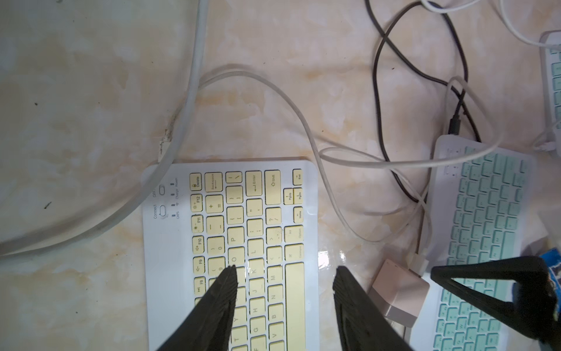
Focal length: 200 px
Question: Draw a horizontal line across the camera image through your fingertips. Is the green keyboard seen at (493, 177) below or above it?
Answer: above

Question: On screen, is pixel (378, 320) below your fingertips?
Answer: yes

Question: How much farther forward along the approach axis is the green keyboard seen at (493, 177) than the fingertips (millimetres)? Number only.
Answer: 137

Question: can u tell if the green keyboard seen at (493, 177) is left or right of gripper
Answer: right

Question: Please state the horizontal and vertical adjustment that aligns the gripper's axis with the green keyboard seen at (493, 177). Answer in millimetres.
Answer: right 247, down 24

